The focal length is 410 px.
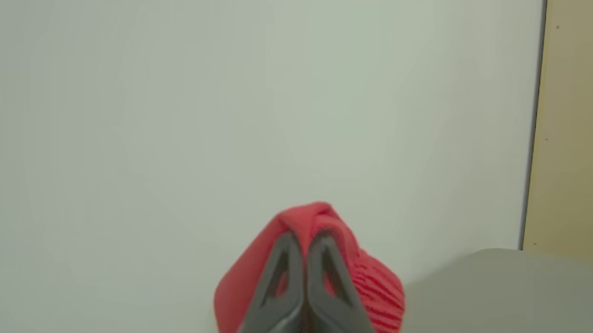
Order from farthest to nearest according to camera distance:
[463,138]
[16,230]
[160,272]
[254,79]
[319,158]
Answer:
[463,138]
[319,158]
[254,79]
[160,272]
[16,230]

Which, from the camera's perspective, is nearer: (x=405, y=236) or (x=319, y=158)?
(x=319, y=158)

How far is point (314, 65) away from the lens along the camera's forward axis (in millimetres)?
742

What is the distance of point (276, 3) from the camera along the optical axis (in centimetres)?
67.1

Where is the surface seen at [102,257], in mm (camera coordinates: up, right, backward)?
(-114, -240, -512)

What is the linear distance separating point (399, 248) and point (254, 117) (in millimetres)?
550

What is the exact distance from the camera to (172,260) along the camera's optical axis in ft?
1.908

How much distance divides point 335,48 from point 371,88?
13.8 cm

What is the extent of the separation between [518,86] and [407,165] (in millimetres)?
846

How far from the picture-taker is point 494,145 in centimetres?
140.3

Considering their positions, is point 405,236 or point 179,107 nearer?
point 179,107

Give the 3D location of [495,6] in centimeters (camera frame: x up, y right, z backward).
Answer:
(51.7, 64.1, -131.9)

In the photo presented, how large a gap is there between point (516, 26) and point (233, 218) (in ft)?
4.358

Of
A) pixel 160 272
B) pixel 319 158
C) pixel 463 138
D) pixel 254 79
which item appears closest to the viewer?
pixel 160 272

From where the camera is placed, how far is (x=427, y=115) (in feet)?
3.458

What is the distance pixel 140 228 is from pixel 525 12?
1524mm

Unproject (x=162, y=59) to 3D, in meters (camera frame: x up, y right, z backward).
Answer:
(0.140, -0.174, -0.549)

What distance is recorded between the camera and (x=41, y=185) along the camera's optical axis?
461 millimetres

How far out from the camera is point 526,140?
5.283ft

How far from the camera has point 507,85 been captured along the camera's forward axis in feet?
4.816

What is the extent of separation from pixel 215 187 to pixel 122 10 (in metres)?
0.263

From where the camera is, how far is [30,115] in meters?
0.449

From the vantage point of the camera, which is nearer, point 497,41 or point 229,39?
point 229,39
